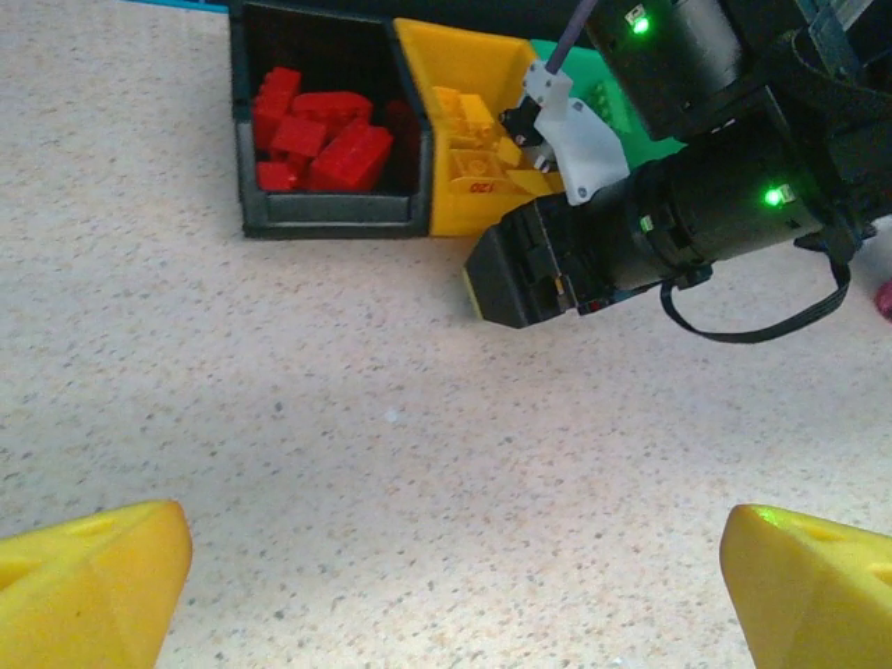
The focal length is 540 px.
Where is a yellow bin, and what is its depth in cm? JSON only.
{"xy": [468, 73], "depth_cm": 46.2}
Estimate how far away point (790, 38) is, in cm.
18.5
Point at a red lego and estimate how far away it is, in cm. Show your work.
Pixel: (351, 160)
Opposite edges: (325, 149), (380, 173)
Apparent span = sqrt((380 - 325)**2 + (173 - 149)**2) = 60 px
Real span ~ 4.1 cm
Distance from the camera = focal length * real span / apparent span = 540 * 4.1 / 60 = 36.9 cm
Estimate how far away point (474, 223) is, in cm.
38.0
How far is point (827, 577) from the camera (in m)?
0.07
